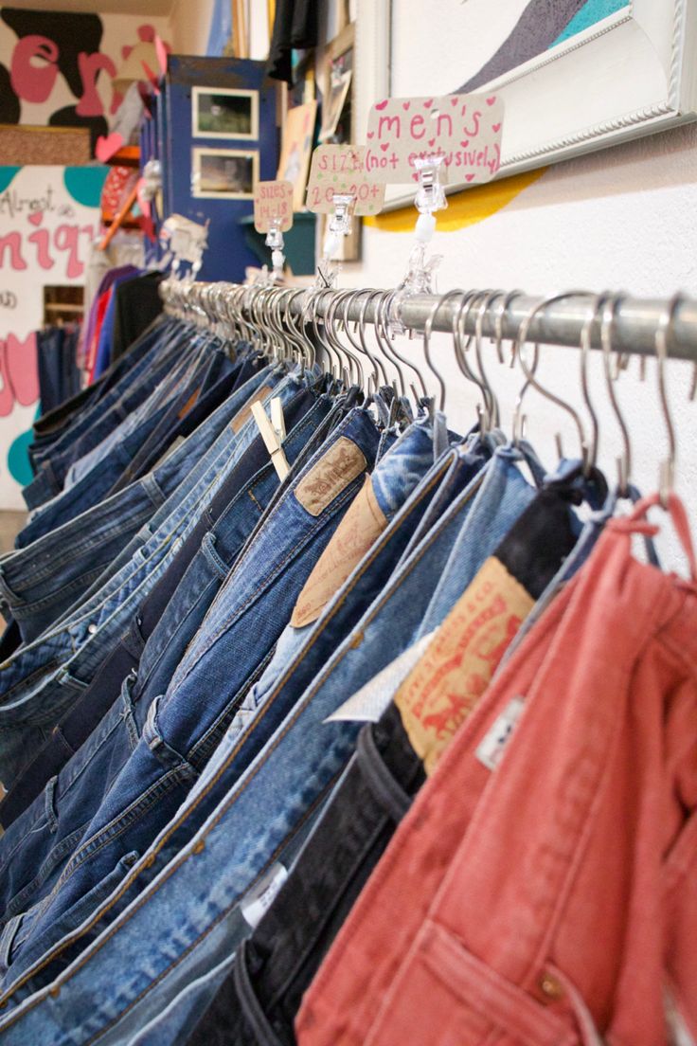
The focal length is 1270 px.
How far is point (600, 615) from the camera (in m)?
0.57
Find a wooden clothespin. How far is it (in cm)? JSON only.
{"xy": [273, 434], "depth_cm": 103.7}
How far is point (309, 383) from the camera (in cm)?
108.6
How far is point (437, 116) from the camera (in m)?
0.82
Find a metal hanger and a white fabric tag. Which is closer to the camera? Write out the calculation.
Metal hanger: pixel (664, 401), depth ≈ 59.1 cm
White fabric tag: pixel (381, 687), depth ≈ 68.8 cm
Comparison: 59.1 < 68.8
Answer: metal hanger
